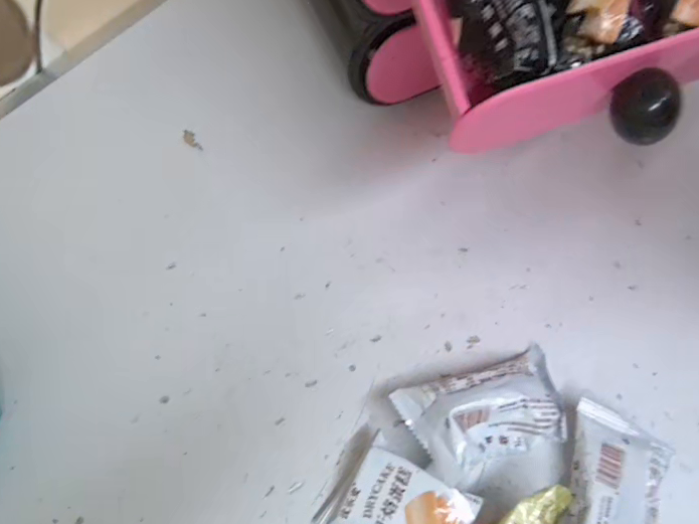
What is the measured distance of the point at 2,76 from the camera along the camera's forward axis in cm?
49.8

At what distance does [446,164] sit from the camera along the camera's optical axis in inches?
17.03

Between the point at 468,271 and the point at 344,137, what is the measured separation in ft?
0.393

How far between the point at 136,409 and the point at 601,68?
27.7cm

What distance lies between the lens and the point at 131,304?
1.302ft

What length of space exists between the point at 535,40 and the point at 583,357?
159 millimetres

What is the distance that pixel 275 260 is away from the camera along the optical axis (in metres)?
0.405

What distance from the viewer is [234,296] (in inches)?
15.52

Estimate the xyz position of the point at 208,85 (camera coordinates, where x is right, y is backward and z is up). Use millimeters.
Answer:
(-93, -477, 107)

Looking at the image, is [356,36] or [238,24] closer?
[356,36]

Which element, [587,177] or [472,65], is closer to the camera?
[472,65]

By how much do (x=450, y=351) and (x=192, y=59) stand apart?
10.52 inches

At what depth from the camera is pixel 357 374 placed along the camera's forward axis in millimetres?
365

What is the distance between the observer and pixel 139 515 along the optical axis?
0.334 meters

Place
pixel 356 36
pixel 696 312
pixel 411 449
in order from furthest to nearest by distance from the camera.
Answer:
pixel 356 36 > pixel 696 312 > pixel 411 449

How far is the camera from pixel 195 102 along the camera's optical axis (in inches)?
18.55

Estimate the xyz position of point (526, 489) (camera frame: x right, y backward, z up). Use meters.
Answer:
(0.090, -0.326, -0.108)

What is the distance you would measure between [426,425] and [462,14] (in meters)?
0.177

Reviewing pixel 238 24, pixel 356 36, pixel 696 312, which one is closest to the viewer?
pixel 696 312

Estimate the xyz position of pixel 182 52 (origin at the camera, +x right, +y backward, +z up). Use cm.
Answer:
(-11.3, -49.4, 13.1)

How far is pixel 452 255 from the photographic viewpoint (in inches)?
15.71

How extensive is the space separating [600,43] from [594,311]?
0.137 m

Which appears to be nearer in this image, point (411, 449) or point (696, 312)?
point (411, 449)
